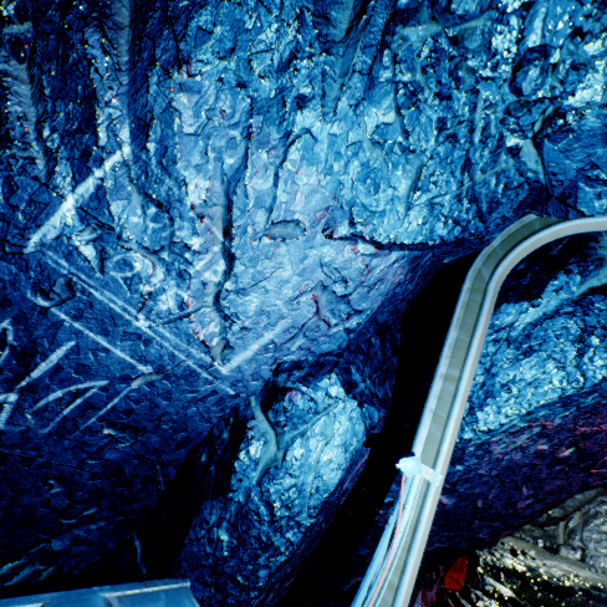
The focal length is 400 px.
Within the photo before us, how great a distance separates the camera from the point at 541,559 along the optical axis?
12026mm

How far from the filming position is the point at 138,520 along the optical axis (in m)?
2.85

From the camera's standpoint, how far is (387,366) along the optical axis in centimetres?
300

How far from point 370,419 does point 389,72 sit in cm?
208

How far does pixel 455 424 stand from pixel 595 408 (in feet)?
3.14

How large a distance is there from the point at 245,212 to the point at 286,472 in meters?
1.66

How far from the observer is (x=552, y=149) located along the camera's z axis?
2.11 metres

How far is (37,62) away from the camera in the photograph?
5.28 ft

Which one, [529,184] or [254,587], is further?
[254,587]

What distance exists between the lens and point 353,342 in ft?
9.23

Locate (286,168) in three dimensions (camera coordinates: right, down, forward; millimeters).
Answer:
(-80, -670, 2034)

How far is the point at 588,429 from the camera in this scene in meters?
2.63

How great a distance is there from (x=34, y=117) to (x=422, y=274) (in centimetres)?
229

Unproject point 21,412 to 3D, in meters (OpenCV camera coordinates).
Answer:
(-1.53, 0.60, 2.19)

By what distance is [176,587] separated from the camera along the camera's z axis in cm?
247

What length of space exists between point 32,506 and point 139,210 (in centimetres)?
202

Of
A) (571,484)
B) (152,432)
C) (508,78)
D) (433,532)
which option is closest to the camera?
(508,78)

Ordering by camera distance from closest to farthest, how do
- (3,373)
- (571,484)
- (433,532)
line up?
(3,373) < (571,484) < (433,532)

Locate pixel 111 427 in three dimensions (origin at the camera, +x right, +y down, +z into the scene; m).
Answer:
(-1.16, 0.75, 2.41)

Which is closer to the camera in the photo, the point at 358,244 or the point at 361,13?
the point at 361,13

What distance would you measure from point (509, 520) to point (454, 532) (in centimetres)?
48

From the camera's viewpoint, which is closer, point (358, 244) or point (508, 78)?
point (508, 78)

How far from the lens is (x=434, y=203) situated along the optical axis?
2271mm
